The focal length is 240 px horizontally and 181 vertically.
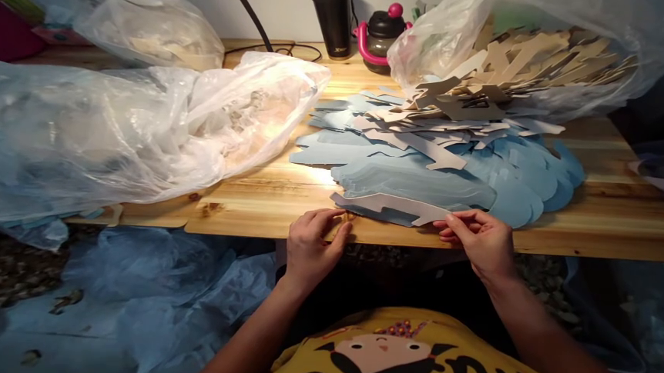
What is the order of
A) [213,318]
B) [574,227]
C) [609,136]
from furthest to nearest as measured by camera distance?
1. [213,318]
2. [609,136]
3. [574,227]

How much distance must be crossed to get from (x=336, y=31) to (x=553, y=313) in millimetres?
1141

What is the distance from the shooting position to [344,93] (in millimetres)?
562

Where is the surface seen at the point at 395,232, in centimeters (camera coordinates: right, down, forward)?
(9.8, 9.5, 36.9)

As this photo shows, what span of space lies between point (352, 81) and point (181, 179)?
1.587 feet

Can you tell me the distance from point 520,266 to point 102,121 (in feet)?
3.585

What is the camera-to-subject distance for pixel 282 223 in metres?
0.404

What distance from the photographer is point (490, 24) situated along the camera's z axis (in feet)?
1.346

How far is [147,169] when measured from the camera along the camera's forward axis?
41.2 cm

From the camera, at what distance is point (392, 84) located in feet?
1.816

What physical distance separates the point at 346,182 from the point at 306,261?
16.2cm

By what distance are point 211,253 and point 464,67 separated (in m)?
1.020

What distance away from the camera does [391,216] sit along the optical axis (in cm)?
36.6

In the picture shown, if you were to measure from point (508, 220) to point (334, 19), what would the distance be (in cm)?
68.8

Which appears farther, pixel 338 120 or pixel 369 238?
pixel 338 120

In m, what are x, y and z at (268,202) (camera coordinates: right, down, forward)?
(-0.102, 0.034, 0.424)

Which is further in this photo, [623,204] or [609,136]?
[609,136]

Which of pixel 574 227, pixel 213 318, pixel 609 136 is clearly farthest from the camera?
pixel 213 318

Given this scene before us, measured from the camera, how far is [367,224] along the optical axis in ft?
1.242

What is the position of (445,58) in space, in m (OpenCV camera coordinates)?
(0.233, -0.352, 0.455)

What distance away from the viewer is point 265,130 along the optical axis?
1.609 feet

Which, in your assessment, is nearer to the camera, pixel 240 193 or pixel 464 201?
pixel 464 201

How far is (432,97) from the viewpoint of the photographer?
1.079 feet
